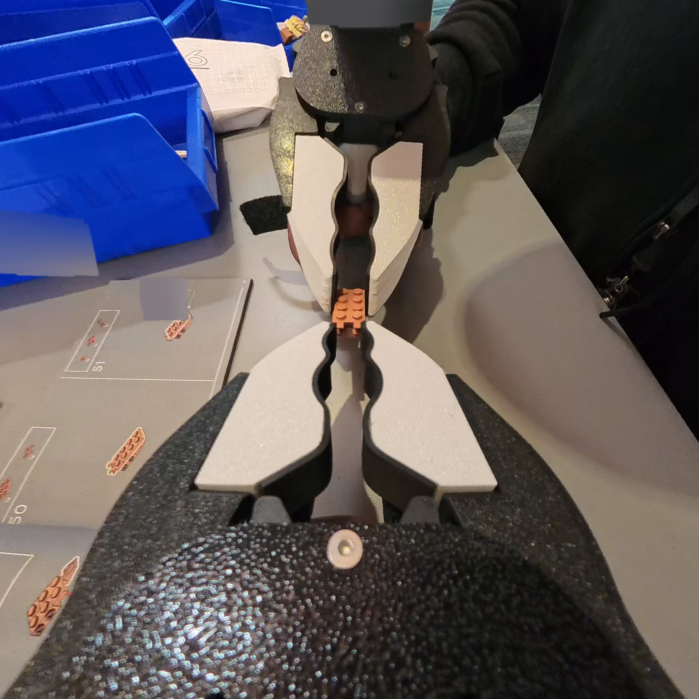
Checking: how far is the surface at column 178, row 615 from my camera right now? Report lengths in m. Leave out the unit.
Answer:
0.042
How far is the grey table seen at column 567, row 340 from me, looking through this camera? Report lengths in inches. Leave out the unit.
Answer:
7.8
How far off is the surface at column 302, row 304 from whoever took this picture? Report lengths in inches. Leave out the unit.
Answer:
9.1
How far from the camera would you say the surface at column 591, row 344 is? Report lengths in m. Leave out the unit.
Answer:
0.196
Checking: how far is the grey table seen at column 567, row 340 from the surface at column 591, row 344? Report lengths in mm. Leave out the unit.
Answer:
14
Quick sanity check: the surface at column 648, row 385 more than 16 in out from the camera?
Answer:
No.
